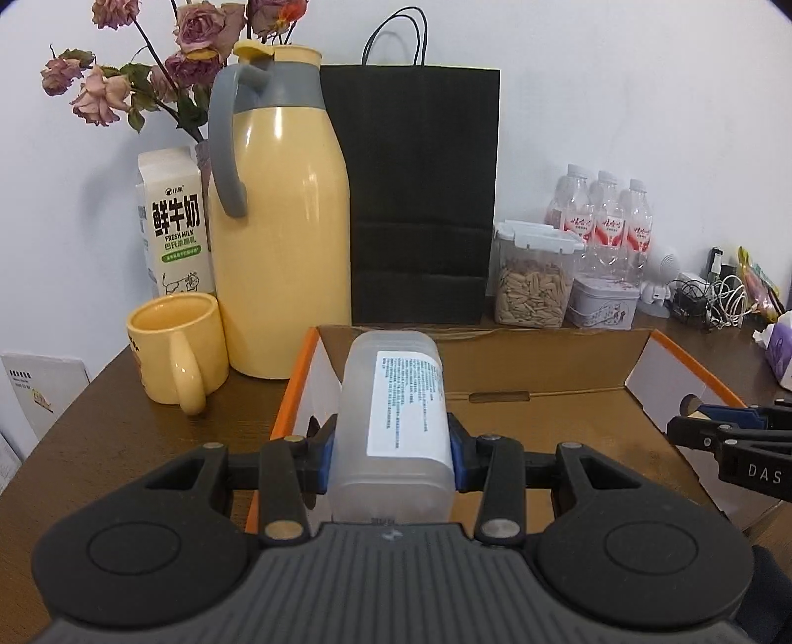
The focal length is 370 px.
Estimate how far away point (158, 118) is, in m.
0.440
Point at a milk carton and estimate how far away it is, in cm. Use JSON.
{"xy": [172, 211], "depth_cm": 34.7}
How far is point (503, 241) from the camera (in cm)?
43.1
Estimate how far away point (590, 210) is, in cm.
50.2
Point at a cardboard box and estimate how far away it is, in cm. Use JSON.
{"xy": [603, 390], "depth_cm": 33.1}
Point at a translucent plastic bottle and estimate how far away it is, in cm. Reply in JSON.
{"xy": [391, 468], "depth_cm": 9.5}
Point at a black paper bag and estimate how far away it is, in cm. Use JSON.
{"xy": [416, 133], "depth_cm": 38.9}
